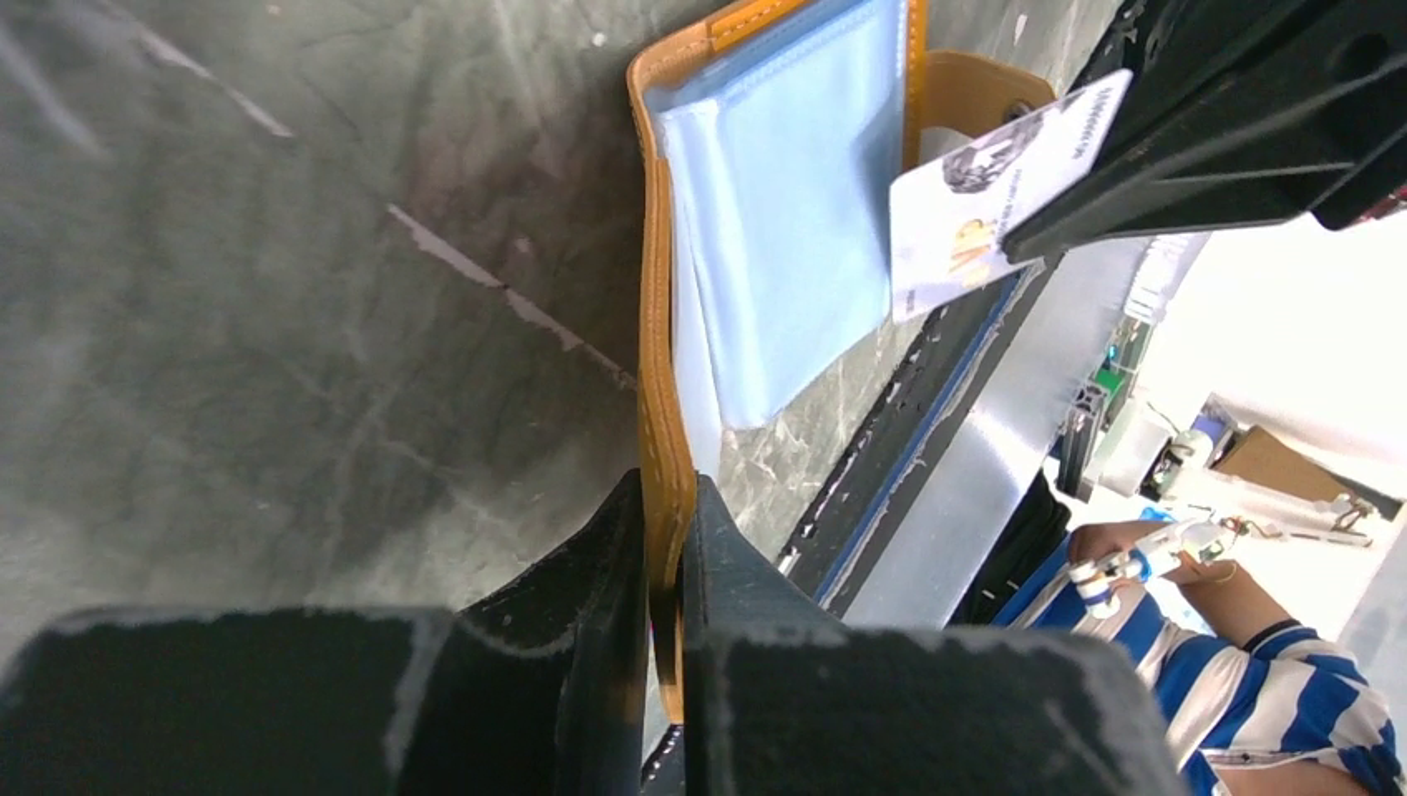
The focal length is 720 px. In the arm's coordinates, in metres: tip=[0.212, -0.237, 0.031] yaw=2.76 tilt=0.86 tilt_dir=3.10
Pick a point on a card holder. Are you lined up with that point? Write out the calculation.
Card holder: pixel (788, 95)
Going straight down, the gripper lands at: (591, 433)
Offset right in the image ≈ 0.036 m
Offset up in the image ≈ 0.071 m
Image right, in the arm's axes = (cos(yaw), sin(yaw)) = (cos(2.76), sin(2.76)) = (-0.928, 0.372)
Image up, in the arm's axes = (-sin(yaw), cos(yaw)) = (-0.372, -0.928)
Move = offset right · image right + offset up · image up = 0.036 · (-0.928, 0.372) + 0.071 · (-0.372, -0.928) = (-0.060, -0.052) m
Target = tip + move = (0.212, -0.237) + (-0.060, -0.052) = (0.152, -0.289) m
Length of the move = √((-0.060)² + (-0.052)²) = 0.079 m
Lined up (within 0.02 m)? 0.079 ≥ 0.02, so no
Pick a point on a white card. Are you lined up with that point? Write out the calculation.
White card: pixel (969, 194)
Going straight down, the gripper lands at: (591, 433)
Offset right in the image ≈ 0.089 m
Offset up in the image ≈ 0.042 m
Image right, in the arm's axes = (cos(yaw), sin(yaw)) = (cos(2.76), sin(2.76)) = (-0.928, 0.372)
Image up, in the arm's axes = (-sin(yaw), cos(yaw)) = (-0.372, -0.928)
Move = offset right · image right + offset up · image up = 0.089 · (-0.928, 0.372) + 0.042 · (-0.372, -0.928) = (-0.098, -0.006) m
Target = tip + move = (0.212, -0.237) + (-0.098, -0.006) = (0.114, -0.243) m
Length of the move = √((-0.098)² + (-0.006)²) = 0.098 m
Lined up (within 0.02 m)? 0.098 ≥ 0.02, so no
